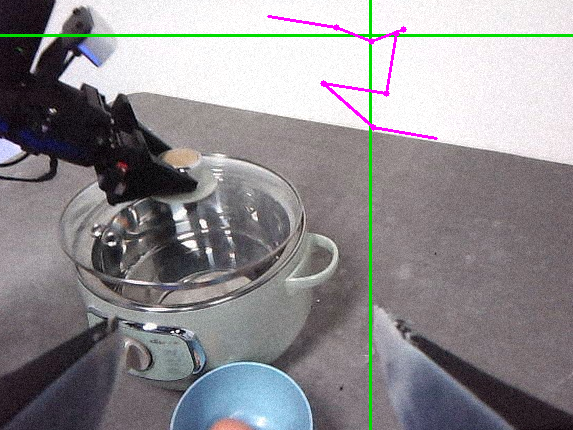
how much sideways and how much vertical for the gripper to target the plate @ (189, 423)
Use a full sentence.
The alignment correction needed for the plate @ (189, 423) in the gripper's own frame is 0.055 m left and 0.231 m down.
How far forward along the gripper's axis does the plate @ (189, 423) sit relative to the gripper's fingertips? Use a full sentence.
The remaining forward travel before the fingers are even with the plate @ (189, 423) is 0.213 m.
